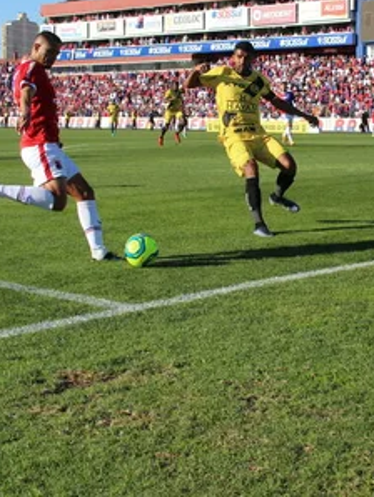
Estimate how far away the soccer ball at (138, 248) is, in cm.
708.2
